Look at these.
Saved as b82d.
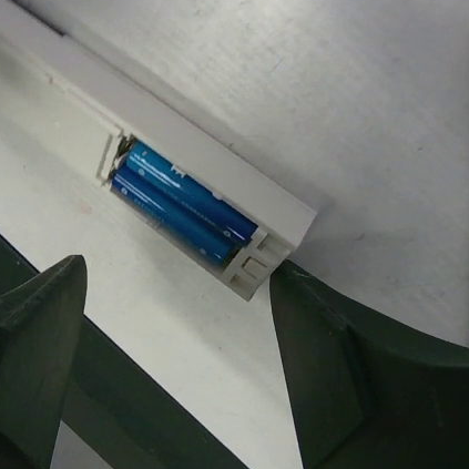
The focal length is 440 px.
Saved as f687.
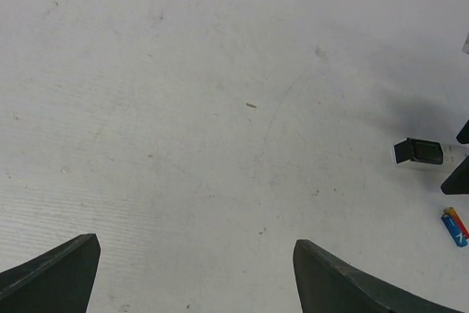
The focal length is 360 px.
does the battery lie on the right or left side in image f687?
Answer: right
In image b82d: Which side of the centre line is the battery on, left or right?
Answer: left
